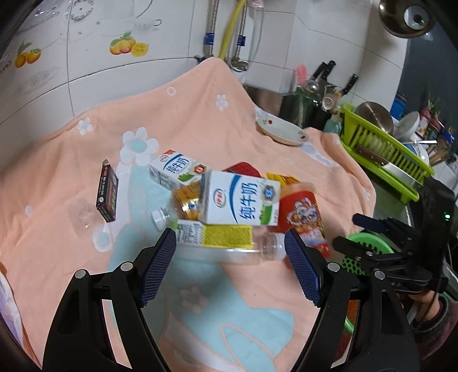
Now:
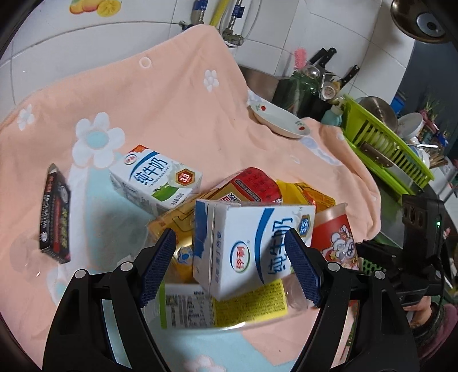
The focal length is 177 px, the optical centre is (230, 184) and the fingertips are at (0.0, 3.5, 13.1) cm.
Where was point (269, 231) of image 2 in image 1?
[239, 188]
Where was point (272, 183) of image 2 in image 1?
[255, 171]
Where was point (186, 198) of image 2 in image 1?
[198, 180]
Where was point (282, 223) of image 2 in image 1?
[248, 186]
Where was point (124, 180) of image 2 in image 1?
[160, 170]
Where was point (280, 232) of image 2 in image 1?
[247, 191]
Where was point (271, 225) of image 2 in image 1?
[240, 185]
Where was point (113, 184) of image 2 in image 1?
[151, 175]
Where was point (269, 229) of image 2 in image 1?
[239, 188]
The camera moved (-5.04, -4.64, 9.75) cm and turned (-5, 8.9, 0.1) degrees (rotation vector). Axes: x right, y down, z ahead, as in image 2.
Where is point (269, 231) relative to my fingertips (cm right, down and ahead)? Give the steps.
In image 1: (239, 188)
Lens distortion: small
With the camera's turn undone = (239, 188) rotated by (5, -8.9, -0.1) degrees = (211, 172)
Parallax in y = 172 - 231 = -59 px
Pixels from centre = 172 - 184 = -12 px
Depth = (focal length × move down - pixels from centre × move ahead) / parallax = (177 × (-4.64) - (-12) × 9.75) / (-59) = (-821.28 - (-117)) / (-59) = -704.28 / (-59) = 11.9 cm
Right of the camera ≈ 2.7 cm
Down from the camera ≈ 3.3 cm
Offset = (right, down, depth) - fingertips = (2.7, 3.3, 11.9) - (0.0, 3.5, 13.1) = (2.7, -0.2, -1.2) cm
If I closed now, would that point be between the fingertips? maybe
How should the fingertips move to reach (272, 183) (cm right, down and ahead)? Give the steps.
In image 1: (255, 171)
Lens distortion: small
With the camera's turn undone = (255, 171) rotated by (5, -8.9, -0.1) degrees = (227, 155)
Parallax in x = 227 - 272 = -45 px
Pixels from centre = 227 - 230 = -3 px
Depth = (focal length × move right - pixels from centre × move ahead) / parallax = (177 × (-5.04) - (-3) × 9.75) / (-45) = (-892.08 - (-29.25)) / (-45) = -862.83 / (-45) = 19.2 cm
Right of the camera = (x - centre x) × depth / focal length = (272 - 230) × 19.2 / 177 = 4.6 cm
Down from the camera = (y - centre y) × depth / focal length = (183 - 184) × 19.2 / 177 = -0.1 cm
Offset = (right, down, depth) - fingertips = (4.6, -0.1, 19.2) - (0.0, 3.5, 13.1) = (4.6, -3.6, 6.1) cm
If I closed now, would that point be between the fingertips? no
